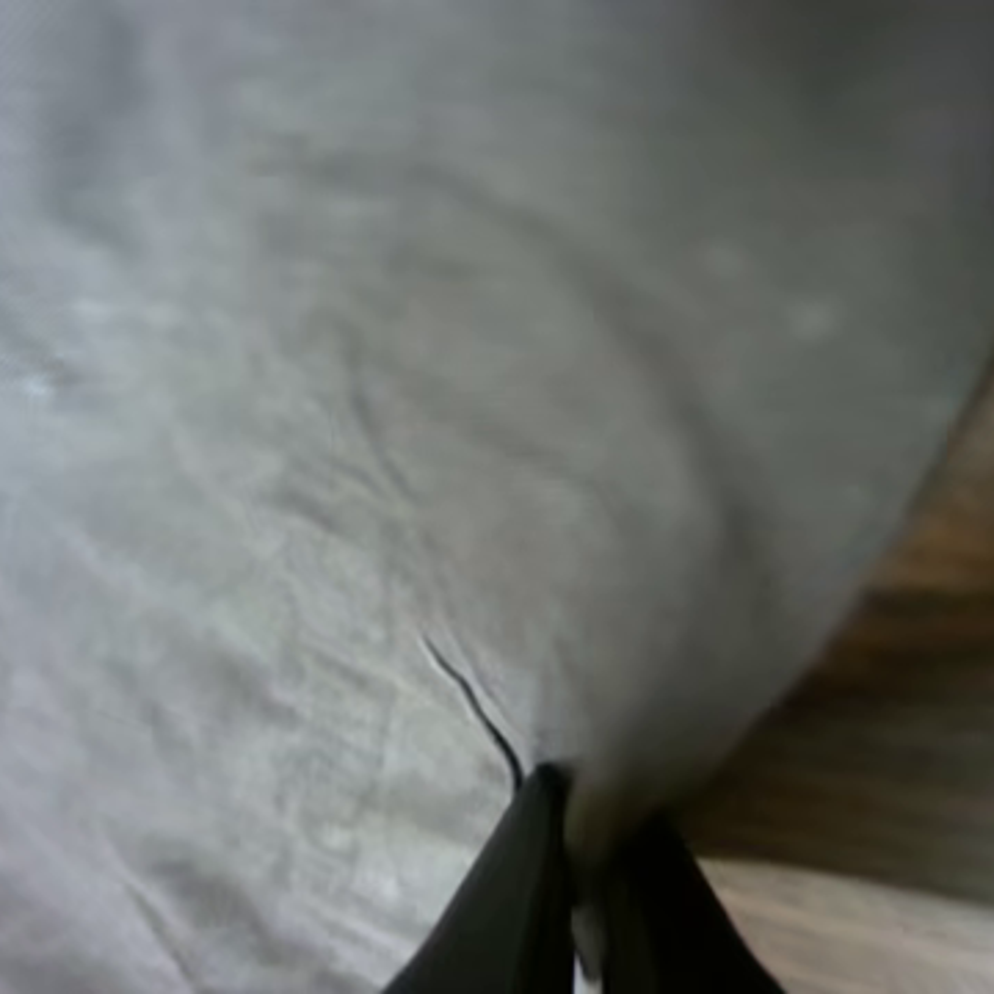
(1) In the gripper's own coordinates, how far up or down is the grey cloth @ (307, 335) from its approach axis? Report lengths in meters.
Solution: Up 0.046 m.
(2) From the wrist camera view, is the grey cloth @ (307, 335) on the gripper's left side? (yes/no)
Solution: Yes.
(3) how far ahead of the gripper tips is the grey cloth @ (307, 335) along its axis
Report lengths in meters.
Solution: About 0.025 m.
